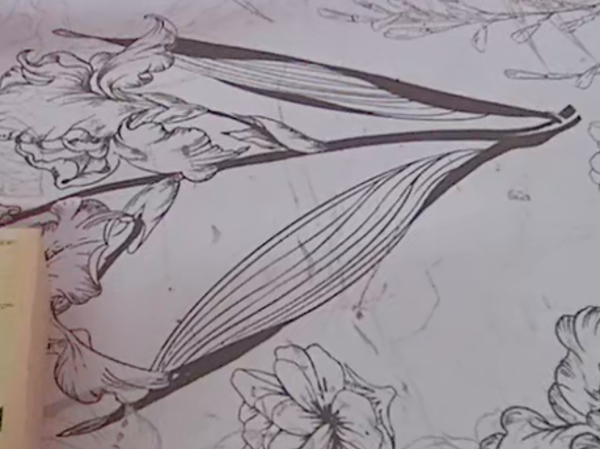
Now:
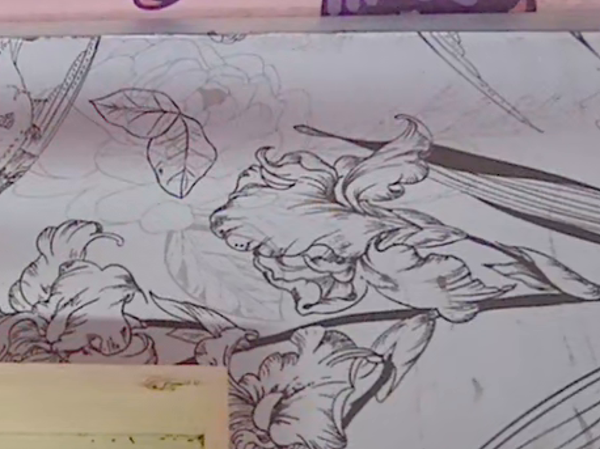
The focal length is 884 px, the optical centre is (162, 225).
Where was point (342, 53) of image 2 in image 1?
out of view
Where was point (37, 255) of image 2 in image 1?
out of view
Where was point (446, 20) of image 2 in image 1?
out of view
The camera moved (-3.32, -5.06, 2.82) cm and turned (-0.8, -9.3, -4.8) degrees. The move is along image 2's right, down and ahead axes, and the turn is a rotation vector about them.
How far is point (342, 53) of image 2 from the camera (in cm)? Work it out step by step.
Same point in image 1: out of view, so can't triangulate
Depth by eye ≈ 39.7 cm
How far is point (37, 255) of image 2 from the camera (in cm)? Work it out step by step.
Same point in image 1: out of view, so can't triangulate
Depth by eye ≈ 35.1 cm
